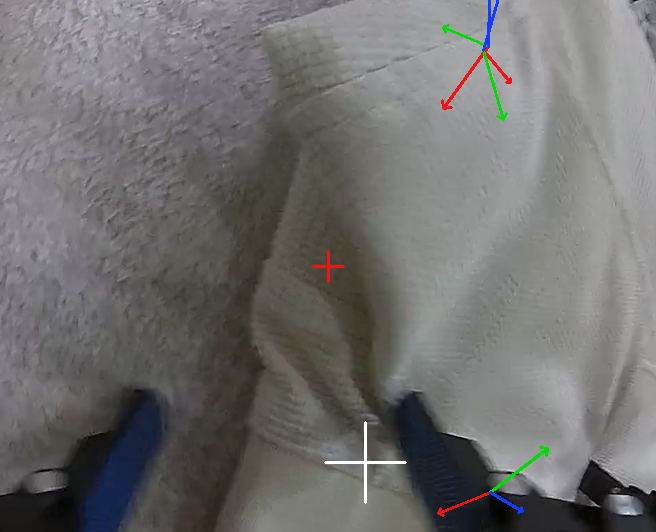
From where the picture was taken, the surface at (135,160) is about 4 inches away.
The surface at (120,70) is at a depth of 4 inches.
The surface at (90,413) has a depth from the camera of 4 inches.
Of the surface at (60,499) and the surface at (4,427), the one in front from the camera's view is the surface at (60,499).
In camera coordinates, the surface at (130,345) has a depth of 4 inches.
